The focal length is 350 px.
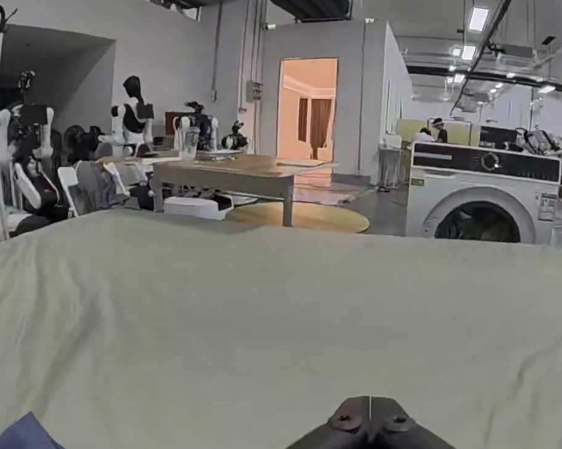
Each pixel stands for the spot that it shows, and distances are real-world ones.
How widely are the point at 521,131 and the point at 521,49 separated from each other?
285.02 inches

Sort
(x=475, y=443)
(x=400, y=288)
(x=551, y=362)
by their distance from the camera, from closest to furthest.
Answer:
(x=475, y=443), (x=551, y=362), (x=400, y=288)

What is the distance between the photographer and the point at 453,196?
115.9 cm

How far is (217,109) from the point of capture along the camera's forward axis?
606.9cm

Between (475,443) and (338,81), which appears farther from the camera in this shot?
(338,81)

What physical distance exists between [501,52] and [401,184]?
13.566 ft

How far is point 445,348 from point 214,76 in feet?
21.097

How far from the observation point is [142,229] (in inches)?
40.50

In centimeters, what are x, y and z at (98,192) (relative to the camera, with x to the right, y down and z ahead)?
(-117.5, -21.5, 207.4)

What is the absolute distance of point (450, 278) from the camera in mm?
628

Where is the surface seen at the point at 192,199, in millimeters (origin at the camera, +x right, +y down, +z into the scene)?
(-808, -223, 3126)

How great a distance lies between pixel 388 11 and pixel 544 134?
294.06 inches

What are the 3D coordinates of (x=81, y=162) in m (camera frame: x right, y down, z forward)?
(-1.277, -0.394, 2.008)

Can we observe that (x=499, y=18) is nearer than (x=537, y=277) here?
No

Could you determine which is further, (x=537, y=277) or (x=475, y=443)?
(x=537, y=277)

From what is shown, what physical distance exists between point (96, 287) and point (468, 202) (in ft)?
3.867

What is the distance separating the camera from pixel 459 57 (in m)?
6.645

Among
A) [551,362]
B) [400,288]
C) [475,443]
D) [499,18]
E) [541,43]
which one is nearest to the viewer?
[475,443]

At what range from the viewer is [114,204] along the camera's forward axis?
214.5 cm

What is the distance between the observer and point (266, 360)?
0.397 metres

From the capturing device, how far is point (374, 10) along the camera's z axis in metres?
7.042

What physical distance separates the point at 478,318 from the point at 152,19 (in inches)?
236.77

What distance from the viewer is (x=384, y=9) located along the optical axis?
6981 mm
